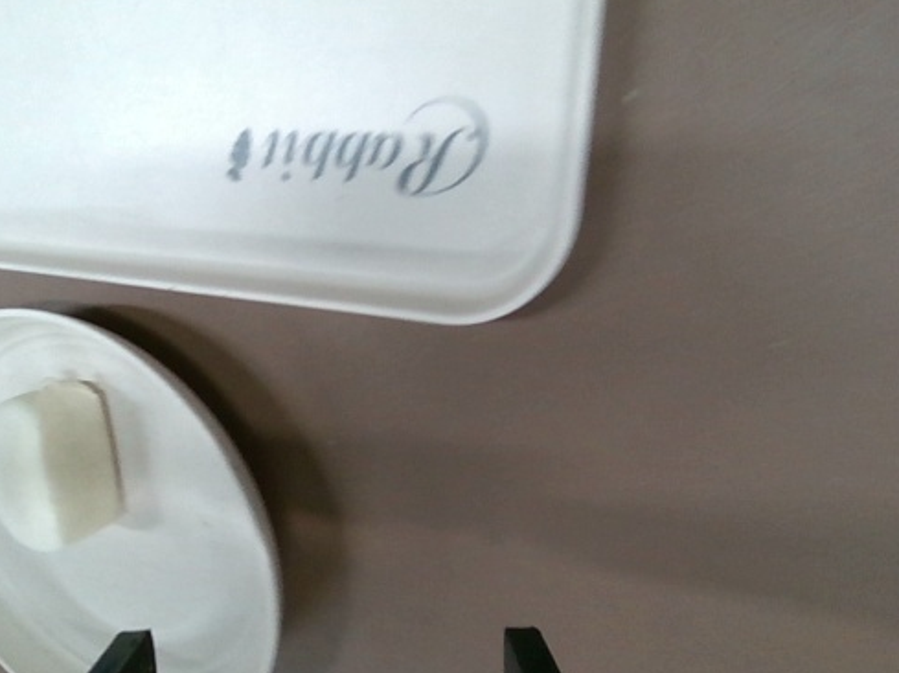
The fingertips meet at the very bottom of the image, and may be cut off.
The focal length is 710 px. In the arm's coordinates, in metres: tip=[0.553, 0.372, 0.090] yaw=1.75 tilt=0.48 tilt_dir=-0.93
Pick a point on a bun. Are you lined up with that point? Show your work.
Bun: at (56, 464)
Where the gripper would land: (455, 488)
Error right in the picture ≈ -0.152 m
Error up in the picture ≈ -0.004 m
Picture right, in the arm's axes = (cos(yaw), sin(yaw)) = (cos(1.75), sin(1.75)) = (-0.178, 0.984)
Picture up, in the arm's axes = (-sin(yaw), cos(yaw)) = (-0.984, -0.178)
Move = error right · picture right + error up · picture up = -0.152 · (-0.178, 0.984) + (-0.004) · (-0.984, -0.178) = (0.031, -0.149) m
New position = tip + move = (0.553, 0.372) + (0.031, -0.149) = (0.584, 0.223) m
Distance to move = √(0.031² + (-0.149)²) = 0.152 m
Lined up (within 0.02 m)? 0.152 ≥ 0.02, so no
